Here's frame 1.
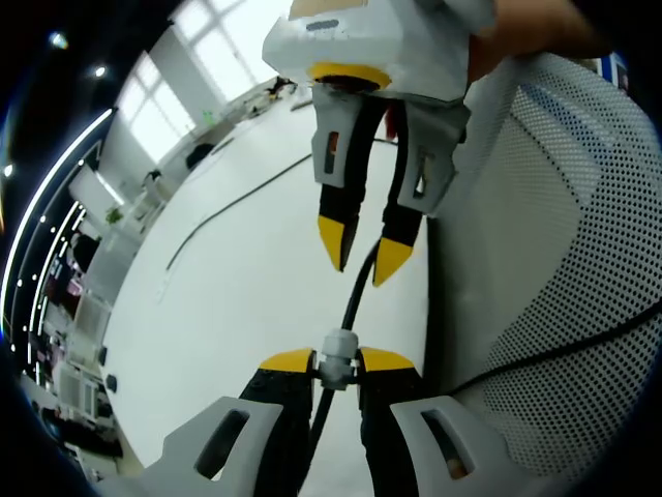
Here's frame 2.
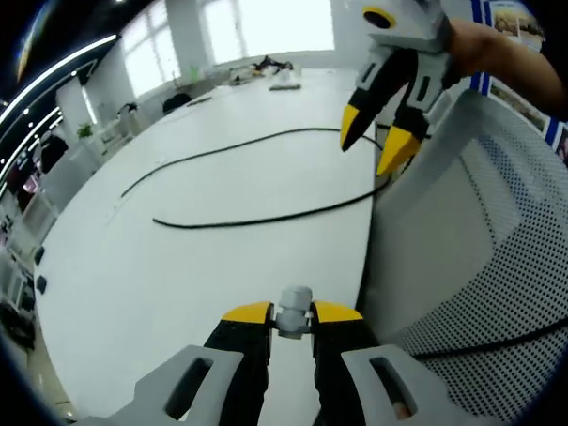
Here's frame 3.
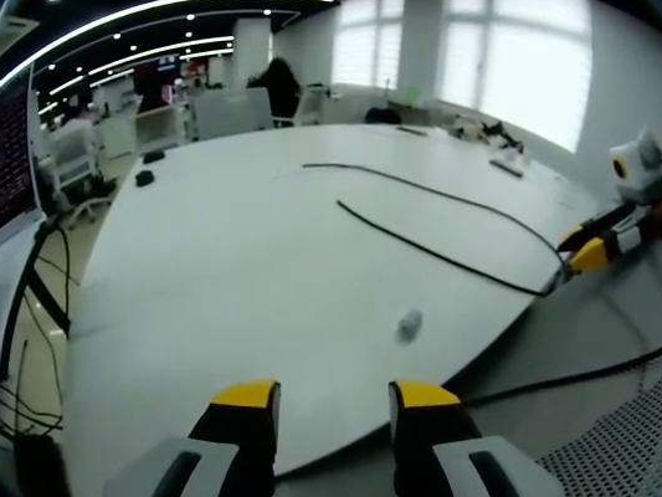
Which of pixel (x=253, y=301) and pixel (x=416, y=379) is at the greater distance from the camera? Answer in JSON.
{"value": "pixel (x=253, y=301)"}
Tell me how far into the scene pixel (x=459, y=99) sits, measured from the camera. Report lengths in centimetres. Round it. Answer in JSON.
{"value_cm": 213}
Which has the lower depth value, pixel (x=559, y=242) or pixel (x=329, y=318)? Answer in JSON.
{"value": "pixel (x=329, y=318)"}
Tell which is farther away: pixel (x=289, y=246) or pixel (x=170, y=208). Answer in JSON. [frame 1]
{"value": "pixel (x=170, y=208)"}
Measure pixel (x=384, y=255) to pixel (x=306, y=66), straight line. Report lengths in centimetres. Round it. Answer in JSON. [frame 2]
{"value_cm": 228}
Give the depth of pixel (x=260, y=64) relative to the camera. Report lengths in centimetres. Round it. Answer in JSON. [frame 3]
{"value_cm": 418}
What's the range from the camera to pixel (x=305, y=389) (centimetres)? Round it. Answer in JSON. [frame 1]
{"value_cm": 7}
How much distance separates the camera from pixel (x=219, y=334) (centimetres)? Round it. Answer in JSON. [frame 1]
{"value_cm": 29}
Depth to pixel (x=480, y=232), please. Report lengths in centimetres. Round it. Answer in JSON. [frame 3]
{"value_cm": 48}
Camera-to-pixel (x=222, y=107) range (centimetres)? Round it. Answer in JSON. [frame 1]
{"value_cm": 195}
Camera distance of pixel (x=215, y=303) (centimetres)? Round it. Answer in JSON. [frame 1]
{"value_cm": 33}
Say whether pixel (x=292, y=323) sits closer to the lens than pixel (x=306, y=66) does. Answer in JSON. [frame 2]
{"value": true}
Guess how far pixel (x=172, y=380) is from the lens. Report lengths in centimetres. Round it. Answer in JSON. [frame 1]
{"value_cm": 26}
